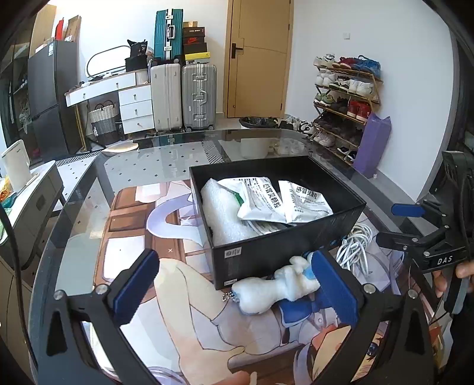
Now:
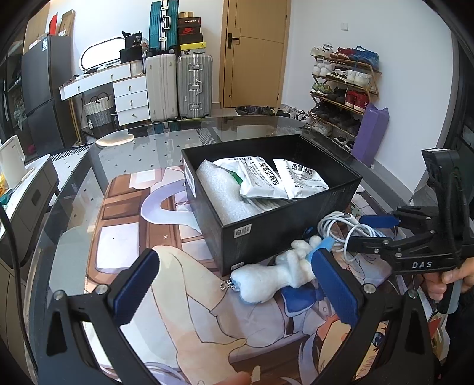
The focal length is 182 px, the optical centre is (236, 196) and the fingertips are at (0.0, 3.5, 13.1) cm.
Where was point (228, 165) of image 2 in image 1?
[232, 186]
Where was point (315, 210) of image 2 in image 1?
[313, 233]
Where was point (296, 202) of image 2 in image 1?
[294, 227]
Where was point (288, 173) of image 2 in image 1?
[290, 196]
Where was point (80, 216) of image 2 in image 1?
[84, 223]
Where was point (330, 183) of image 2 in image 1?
[334, 207]
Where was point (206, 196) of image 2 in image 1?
[205, 217]
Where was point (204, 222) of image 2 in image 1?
[206, 238]
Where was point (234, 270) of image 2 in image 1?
[234, 283]
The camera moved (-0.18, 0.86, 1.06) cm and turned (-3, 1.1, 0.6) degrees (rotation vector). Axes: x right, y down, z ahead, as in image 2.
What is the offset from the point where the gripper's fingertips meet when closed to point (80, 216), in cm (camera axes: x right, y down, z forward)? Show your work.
Same point in image 1: (84, 223)
Lens distortion: too large to triangulate
Depth by eye ≈ 19.9 cm
Right of the camera ≈ -23.4 cm
Down from the camera ≈ 2.9 cm
Offset = (right, down, depth) - fingertips = (-23.4, 2.9, 19.9) - (0.0, 3.5, 13.1) = (-23.4, -0.6, 6.8) cm
Between the fingers? no
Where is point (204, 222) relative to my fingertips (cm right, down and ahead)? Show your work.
Same point in image 1: (206, 238)
Lens distortion: small
Corrected for the turn = (206, 238) rotated by (3, -1.1, -0.6) degrees = (203, 229)
Disparity in y = 229 - 222 = 7 px, too small to triangulate
Depth by eye ≈ 16.2 cm
Right of the camera = (x - centre x) * depth / focal length = (204 - 236) * 16.2 / 182 = -2.8 cm
Down from the camera = (y - centre y) * depth / focal length = (222 - 196) * 16.2 / 182 = 2.3 cm
Offset = (right, down, depth) - fingertips = (-2.8, 2.3, 16.2) - (0.0, 3.5, 13.1) = (-2.8, -1.2, 3.1) cm
Between the fingers? no
